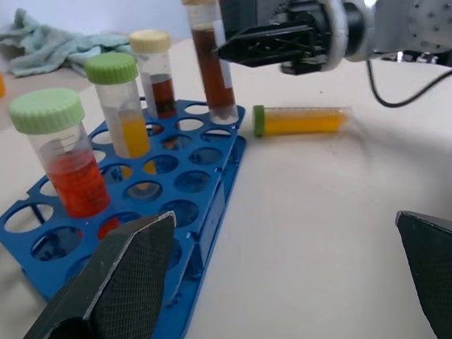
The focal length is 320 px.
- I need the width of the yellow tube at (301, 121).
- Looks like 0.031 m.
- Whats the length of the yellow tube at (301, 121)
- 0.110 m or so.
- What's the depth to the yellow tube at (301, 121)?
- Depth: 0.373 m.
